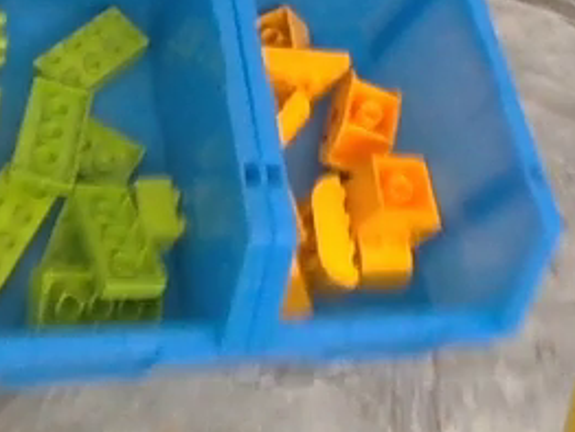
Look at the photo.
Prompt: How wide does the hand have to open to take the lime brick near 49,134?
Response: 0.032 meters

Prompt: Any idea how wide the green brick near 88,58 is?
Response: 0.035 meters

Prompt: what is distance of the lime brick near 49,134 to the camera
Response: 0.456 meters

